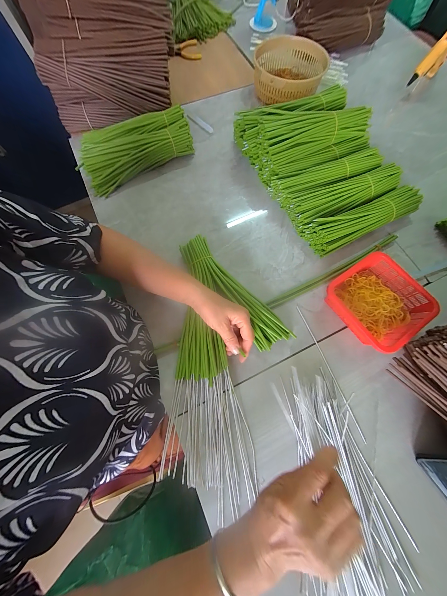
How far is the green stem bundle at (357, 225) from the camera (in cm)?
44.0
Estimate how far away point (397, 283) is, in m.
0.352
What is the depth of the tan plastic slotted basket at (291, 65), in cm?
58.5
